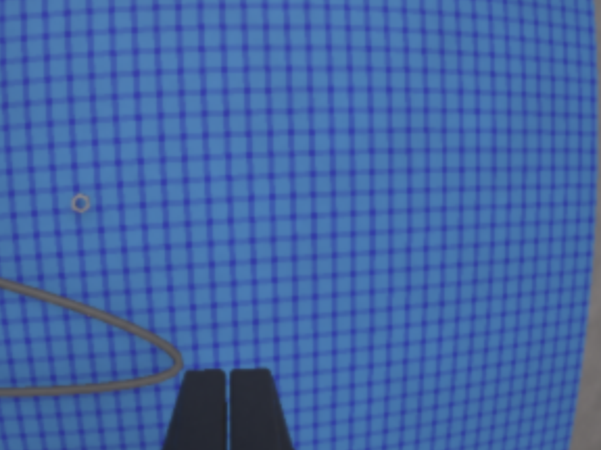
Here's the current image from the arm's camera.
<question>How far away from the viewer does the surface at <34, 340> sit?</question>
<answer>About 34.5 cm</answer>
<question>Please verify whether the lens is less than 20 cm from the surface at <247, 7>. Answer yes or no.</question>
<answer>No</answer>
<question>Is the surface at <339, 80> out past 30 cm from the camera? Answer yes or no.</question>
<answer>Yes</answer>
